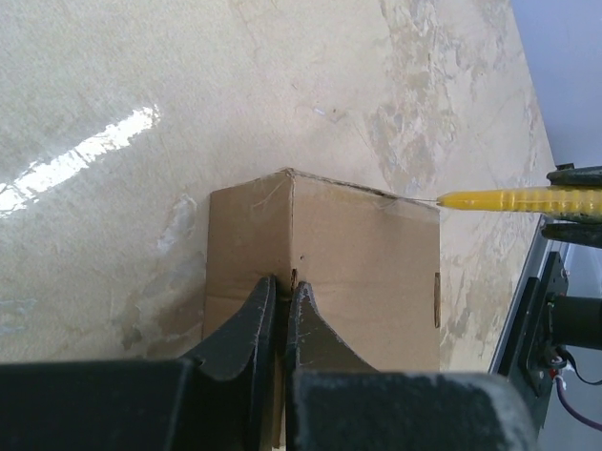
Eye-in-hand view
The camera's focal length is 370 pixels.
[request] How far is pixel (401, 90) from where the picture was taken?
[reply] About 30.0 cm.
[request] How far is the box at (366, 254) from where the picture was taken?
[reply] About 16.6 cm.
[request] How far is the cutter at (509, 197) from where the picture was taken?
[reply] About 13.9 cm.
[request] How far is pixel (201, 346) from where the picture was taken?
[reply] About 8.3 cm.
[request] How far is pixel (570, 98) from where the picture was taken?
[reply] About 55.4 cm.
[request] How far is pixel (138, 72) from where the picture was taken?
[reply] About 16.4 cm.
